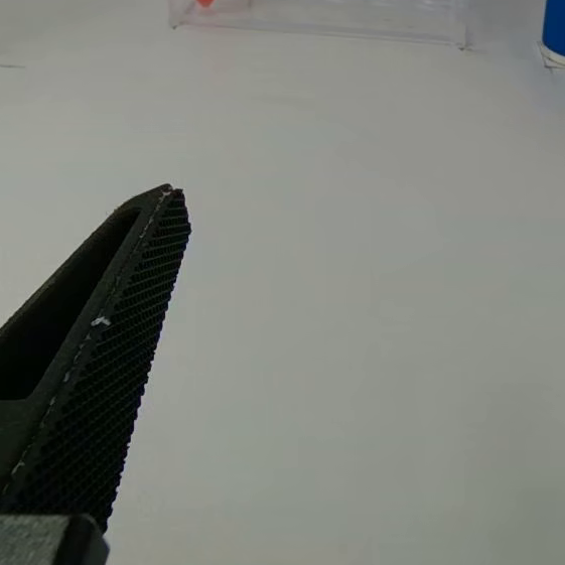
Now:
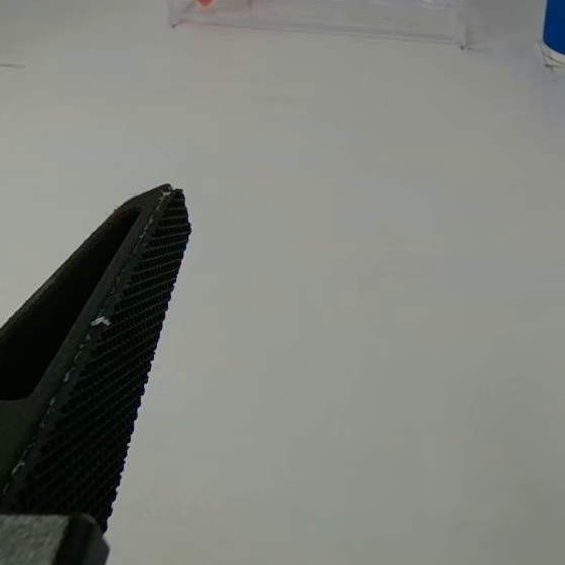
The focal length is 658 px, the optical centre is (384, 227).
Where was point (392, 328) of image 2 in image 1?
[391, 328]
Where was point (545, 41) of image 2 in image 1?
[544, 42]
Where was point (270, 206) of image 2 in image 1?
[270, 207]
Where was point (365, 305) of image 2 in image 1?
[364, 305]
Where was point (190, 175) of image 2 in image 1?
[191, 176]
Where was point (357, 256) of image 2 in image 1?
[356, 256]
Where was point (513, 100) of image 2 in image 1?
[512, 101]
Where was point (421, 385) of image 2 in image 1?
[420, 384]
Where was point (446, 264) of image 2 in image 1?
[446, 264]
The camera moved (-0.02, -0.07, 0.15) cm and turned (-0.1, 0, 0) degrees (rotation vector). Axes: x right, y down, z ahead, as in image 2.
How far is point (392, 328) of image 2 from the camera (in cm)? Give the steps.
Match in image 1: (391, 328)
Lens distortion: small
Corrected for the turn = (391, 328) rotated by (0.1, 0, 0) degrees = (391, 327)
Shift in x = 391 − 392 = -1 px, too small to triangulate
Depth ≈ 28.6 cm
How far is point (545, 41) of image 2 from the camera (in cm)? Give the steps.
Match in image 1: (544, 42)
Lens distortion: small
Corrected for the turn = (544, 42) rotated by (0.1, 0, 0) degrees = (544, 41)
Shift in x = 544 − 545 = -1 px, too small to triangulate
Depth ≈ 52.1 cm
